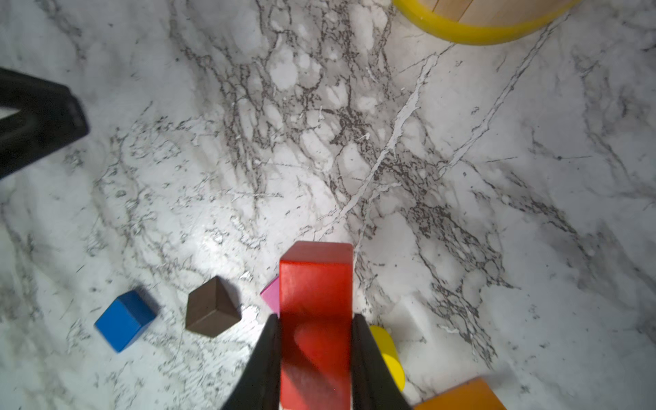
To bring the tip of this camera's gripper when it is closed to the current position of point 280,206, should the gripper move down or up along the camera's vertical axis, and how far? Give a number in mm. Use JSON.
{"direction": "up", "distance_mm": 44}

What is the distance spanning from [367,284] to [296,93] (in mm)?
148

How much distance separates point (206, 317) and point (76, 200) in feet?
0.498

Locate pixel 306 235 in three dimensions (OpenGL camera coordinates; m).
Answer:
(-0.009, -0.028, -0.178)

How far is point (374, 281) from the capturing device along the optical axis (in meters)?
0.173

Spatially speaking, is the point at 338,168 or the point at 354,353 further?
the point at 338,168

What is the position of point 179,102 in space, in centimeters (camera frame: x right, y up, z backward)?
(-11.3, 7.2, -18.6)

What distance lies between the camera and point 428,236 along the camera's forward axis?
0.170 metres

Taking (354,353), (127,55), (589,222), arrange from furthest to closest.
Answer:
1. (127,55)
2. (589,222)
3. (354,353)

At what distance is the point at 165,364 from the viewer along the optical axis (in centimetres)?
18.9

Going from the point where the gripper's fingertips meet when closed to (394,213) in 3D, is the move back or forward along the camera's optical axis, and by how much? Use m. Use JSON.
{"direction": "forward", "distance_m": 0.077}

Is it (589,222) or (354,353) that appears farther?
(589,222)

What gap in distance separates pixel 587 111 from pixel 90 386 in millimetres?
436

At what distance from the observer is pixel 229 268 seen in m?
0.183

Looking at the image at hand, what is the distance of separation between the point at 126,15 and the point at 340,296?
0.869 ft

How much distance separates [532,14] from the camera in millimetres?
141

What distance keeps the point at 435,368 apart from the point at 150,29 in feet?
1.102

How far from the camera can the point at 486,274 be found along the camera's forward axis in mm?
166

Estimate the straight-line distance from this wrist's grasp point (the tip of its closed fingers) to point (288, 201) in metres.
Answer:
0.100

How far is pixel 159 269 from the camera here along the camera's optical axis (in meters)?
0.189

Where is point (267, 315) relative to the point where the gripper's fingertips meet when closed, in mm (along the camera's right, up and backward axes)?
(-40, -37, -87)

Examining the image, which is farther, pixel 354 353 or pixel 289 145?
pixel 289 145

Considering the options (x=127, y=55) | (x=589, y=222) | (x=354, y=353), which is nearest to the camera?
(x=354, y=353)

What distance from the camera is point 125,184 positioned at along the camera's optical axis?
0.627 feet

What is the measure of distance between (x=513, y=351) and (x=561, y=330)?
35 millimetres

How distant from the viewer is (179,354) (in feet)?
0.616

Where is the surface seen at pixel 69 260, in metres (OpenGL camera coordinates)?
(-0.214, -0.051, -0.196)
